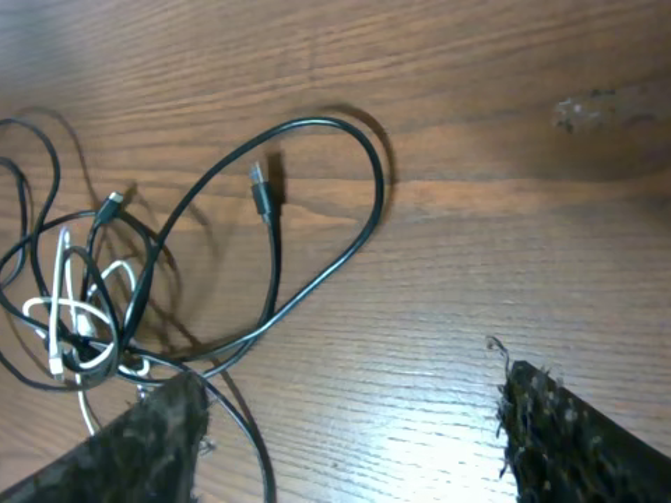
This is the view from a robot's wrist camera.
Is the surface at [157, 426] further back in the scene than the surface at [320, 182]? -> No.
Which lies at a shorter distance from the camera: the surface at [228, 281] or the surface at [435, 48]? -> surface at [435, 48]
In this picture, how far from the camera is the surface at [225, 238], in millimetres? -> 286
